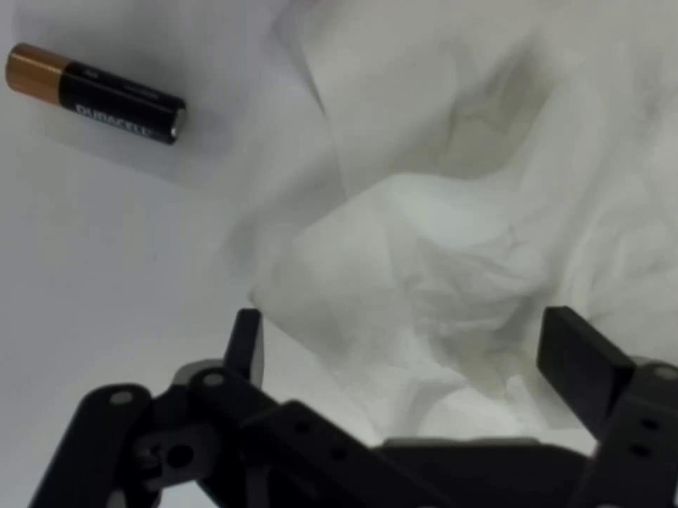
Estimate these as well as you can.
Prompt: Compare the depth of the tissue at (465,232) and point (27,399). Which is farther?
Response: I think point (27,399).

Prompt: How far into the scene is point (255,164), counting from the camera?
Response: Around 15.5 cm.

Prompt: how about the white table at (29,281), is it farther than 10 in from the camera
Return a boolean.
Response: false

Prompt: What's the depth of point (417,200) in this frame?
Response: Approximately 15.4 cm.

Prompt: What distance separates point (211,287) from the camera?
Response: I'd estimate 16.9 cm.

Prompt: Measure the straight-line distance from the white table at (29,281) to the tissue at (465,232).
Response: Best guess: 14.4 cm.

